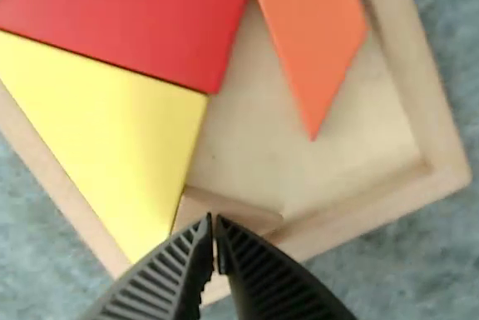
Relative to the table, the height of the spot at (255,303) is 44 millimeters.
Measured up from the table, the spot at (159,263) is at 33 millimeters.
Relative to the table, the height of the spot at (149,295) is 43 millimeters.
